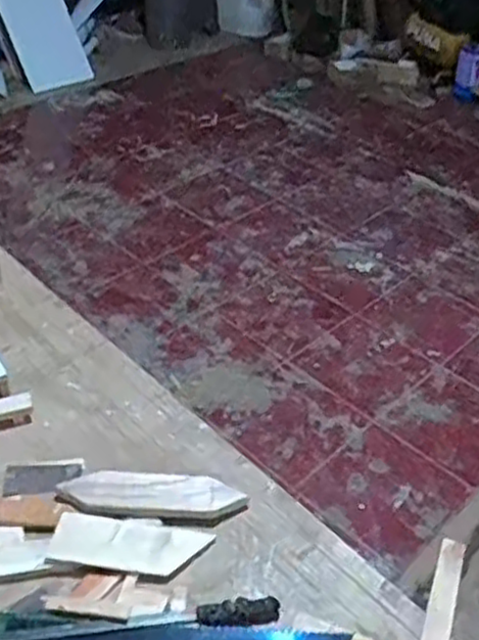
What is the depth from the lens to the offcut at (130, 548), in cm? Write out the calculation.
Edges: (53, 533), (199, 555)
Real size across the line of sight ≈ 16.6 cm
Size in the image = √((199 − 53)² + (555 − 533)²) = 148 px
Focal length ≈ 730 px
Distance from the camera = focal length × real size ÷ size in the image = 730 × 16.6 ÷ 148 = 81.9 cm
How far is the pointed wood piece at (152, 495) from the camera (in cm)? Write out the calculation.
Edges: (55, 486), (247, 505)
Real size across the line of sight ≈ 23.1 cm
Size in the image = √((247 − 55)² + (505 − 486)²) = 193 px
Distance from the camera = focal length × real size ÷ size in the image = 730 × 23.1 ÷ 193 = 87.4 cm
